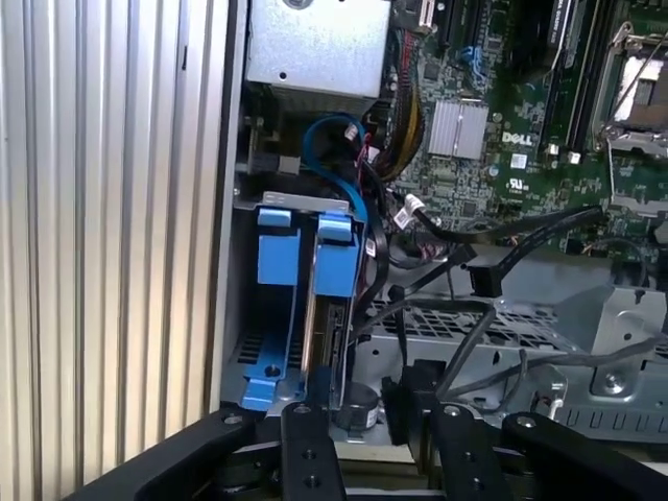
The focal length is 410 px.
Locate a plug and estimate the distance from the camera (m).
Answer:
[486,278], 0.179 m

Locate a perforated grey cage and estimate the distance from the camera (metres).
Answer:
[543, 334], 0.332 metres

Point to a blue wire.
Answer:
(308, 151)

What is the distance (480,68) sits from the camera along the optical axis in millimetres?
329

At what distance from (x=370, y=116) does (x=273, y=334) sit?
0.616ft

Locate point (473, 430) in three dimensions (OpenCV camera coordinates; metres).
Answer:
(0.035, 0.044, 0.103)

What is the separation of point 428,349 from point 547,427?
0.190 m

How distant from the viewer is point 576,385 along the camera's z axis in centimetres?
30.5

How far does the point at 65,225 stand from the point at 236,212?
0.233 metres

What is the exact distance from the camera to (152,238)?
0.361m

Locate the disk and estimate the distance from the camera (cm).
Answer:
(325, 336), 22.2 cm

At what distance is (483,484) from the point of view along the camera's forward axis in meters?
0.081

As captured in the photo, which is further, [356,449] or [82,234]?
[82,234]

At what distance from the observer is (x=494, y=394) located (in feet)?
0.964

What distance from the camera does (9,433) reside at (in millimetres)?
387

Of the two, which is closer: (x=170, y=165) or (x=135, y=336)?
(x=170, y=165)

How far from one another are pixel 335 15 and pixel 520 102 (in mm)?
215

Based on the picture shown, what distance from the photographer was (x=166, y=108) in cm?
34.1

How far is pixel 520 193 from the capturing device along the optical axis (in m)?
0.353

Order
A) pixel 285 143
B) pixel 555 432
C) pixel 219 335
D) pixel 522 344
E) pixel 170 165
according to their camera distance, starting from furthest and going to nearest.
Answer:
1. pixel 170 165
2. pixel 522 344
3. pixel 285 143
4. pixel 219 335
5. pixel 555 432

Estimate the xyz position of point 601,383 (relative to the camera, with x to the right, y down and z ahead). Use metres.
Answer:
(0.200, 0.096, 0.305)
